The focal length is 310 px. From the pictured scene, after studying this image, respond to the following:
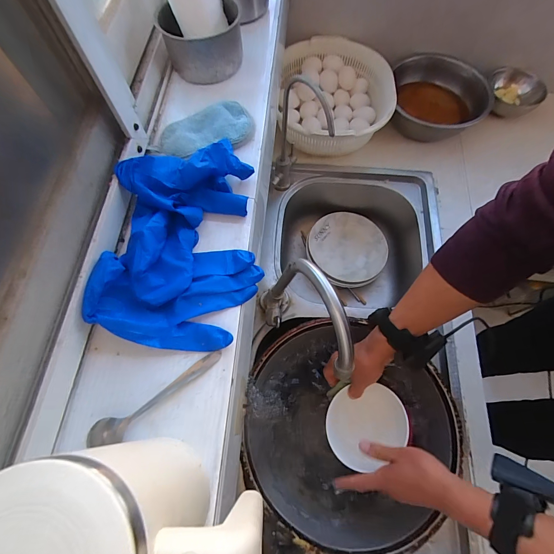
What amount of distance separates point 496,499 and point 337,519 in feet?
0.84

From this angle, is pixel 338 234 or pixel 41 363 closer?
pixel 41 363

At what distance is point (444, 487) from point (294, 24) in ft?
3.04

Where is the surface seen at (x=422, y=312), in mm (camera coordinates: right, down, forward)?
(195, 47, 417)

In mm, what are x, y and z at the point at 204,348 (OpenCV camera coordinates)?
(-66, 66, 286)

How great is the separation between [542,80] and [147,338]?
1.05 meters

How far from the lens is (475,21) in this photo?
679mm

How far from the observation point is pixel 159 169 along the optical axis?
32.2cm

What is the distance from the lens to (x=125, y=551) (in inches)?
4.79

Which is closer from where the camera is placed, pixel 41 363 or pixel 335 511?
pixel 41 363

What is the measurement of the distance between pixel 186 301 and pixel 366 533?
473mm

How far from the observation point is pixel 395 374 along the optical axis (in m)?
0.59

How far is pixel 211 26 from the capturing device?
0.43 metres

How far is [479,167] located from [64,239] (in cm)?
93.3

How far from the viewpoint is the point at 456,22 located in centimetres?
68.4

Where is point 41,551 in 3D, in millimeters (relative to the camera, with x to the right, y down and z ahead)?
(-91, 107, 121)

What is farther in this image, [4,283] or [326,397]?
[326,397]

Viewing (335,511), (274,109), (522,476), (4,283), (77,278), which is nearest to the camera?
(4,283)

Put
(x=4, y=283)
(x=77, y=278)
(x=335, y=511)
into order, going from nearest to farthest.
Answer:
(x=4, y=283) → (x=77, y=278) → (x=335, y=511)

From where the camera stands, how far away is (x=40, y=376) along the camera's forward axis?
0.24 meters

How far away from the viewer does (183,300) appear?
0.30 m

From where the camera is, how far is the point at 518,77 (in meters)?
0.76

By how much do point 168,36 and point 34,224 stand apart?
28.5 centimetres
